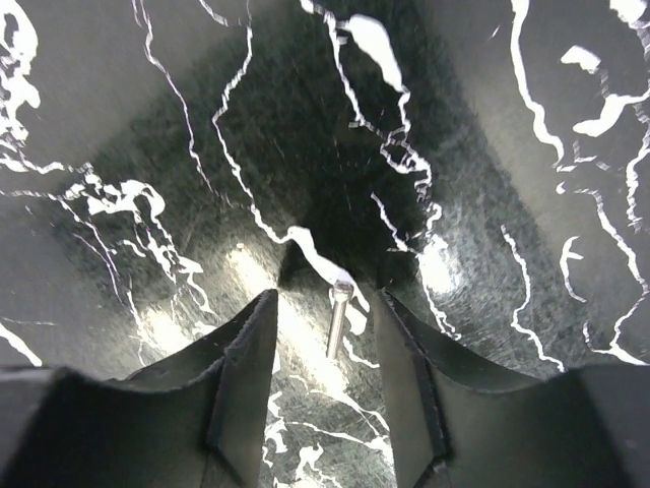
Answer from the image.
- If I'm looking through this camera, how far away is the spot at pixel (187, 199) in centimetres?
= 15.1
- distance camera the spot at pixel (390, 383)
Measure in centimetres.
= 11.1
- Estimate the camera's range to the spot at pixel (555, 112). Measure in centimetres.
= 13.0
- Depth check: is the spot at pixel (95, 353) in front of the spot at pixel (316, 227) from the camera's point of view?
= No
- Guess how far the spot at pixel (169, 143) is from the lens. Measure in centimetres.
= 14.4
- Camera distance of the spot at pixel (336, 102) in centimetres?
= 13.5
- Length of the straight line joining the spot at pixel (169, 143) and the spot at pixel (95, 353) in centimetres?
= 10.4
